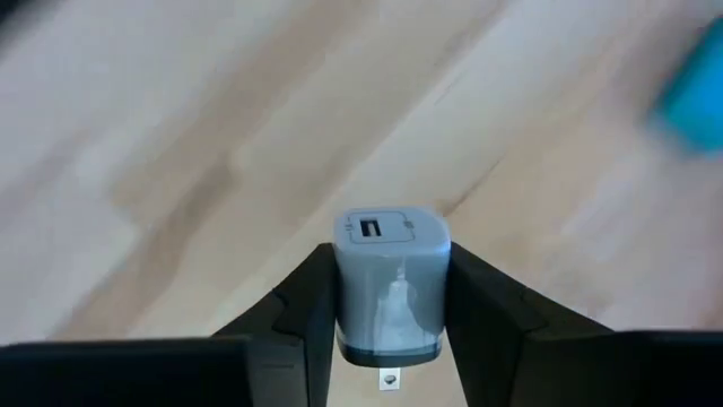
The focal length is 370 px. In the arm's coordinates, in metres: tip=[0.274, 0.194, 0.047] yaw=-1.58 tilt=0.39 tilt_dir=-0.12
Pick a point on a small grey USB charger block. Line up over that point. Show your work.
Small grey USB charger block: pixel (391, 287)
Going straight down, the gripper lands at: (394, 262)
Error right in the image ≈ -0.004 m
Error up in the image ≈ -0.003 m
Image right, in the arm's axes = (cos(yaw), sin(yaw)) = (cos(-1.58), sin(-1.58)) = (-0.009, -1.000)
Image up, in the arm's axes = (-sin(yaw), cos(yaw)) = (1.000, -0.009)
Move = error right × image right + error up × image up = -0.004 × (-0.009, -1.000) + (-0.003) × (1.000, -0.009) = (-0.003, 0.004) m
Goal = tip + move = (0.274, 0.194) + (-0.003, 0.004) = (0.271, 0.198) m
Distance to move = √((-0.003)² + 0.004²) = 0.005 m
Lined up to begin with (within 0.02 m)? 0.005 < 0.02, so yes
